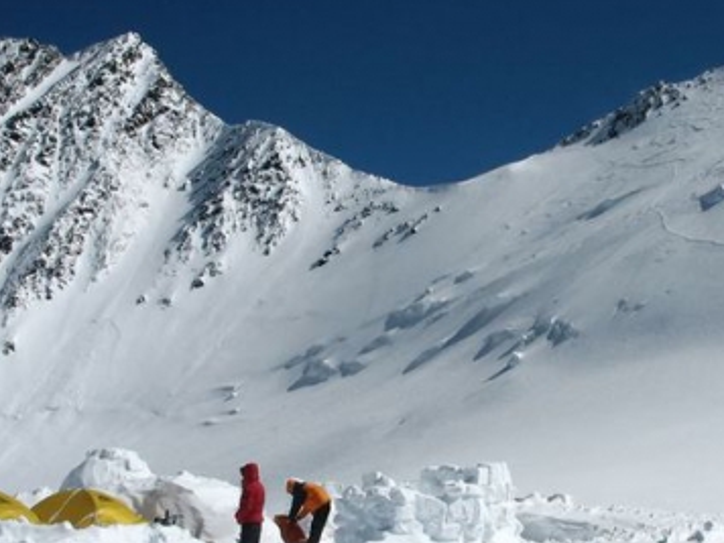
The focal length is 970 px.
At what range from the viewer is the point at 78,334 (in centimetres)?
7312

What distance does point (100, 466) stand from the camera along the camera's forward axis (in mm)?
25877

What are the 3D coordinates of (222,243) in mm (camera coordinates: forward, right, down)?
(77073, -10663, -2174)

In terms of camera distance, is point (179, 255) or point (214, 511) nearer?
point (214, 511)

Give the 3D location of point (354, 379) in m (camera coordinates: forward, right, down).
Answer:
(54.90, -0.35, 6.10)

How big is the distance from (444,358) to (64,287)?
3797cm

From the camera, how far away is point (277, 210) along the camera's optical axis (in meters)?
79.3

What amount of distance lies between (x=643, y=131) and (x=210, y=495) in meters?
56.5

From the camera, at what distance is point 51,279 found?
251ft

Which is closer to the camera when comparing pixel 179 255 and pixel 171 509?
pixel 171 509

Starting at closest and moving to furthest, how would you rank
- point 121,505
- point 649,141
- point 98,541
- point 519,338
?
point 98,541 → point 121,505 → point 519,338 → point 649,141

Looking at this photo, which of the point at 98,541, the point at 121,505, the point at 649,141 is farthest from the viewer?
the point at 649,141

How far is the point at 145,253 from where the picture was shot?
3113 inches

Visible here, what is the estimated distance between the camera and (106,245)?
7919cm

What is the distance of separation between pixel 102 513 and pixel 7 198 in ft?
228

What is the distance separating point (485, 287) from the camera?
184 ft

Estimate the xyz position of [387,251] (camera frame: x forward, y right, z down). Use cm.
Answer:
(7024, 191, -146)

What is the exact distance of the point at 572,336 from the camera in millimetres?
43122

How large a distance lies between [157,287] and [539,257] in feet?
106

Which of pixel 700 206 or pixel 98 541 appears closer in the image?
pixel 98 541

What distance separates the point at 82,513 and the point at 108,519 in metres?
0.61

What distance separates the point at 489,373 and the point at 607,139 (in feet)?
117

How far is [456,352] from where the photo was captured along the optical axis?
49.3 meters
